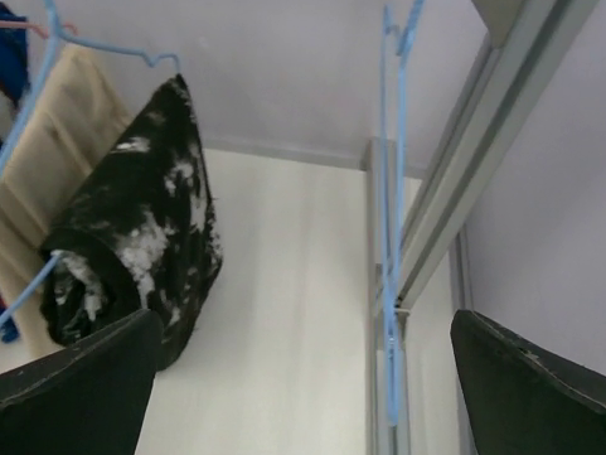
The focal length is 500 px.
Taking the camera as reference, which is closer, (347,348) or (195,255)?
(195,255)

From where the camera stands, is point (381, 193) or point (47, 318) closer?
point (47, 318)

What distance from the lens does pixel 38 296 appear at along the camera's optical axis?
0.444 meters

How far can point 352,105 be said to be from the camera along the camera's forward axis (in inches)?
29.41

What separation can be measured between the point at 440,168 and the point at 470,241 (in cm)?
36.2

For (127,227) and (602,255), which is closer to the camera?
(127,227)

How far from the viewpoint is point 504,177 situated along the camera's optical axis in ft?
2.104

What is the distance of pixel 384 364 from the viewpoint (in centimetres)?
58.6

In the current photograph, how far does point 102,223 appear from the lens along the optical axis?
0.354m

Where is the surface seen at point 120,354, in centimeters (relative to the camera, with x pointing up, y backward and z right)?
(-3.1, -11.8, -4.4)

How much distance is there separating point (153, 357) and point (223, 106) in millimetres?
674

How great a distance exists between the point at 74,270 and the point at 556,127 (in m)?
0.488

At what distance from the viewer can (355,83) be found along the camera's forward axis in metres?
0.715

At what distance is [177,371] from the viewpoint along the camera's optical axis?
1.962 feet

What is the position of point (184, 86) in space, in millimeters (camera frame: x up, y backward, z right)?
(143, -513, -120)

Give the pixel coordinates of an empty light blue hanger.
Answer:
(389,261)

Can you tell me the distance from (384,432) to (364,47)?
0.488 meters

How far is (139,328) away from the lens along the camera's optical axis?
0.428ft
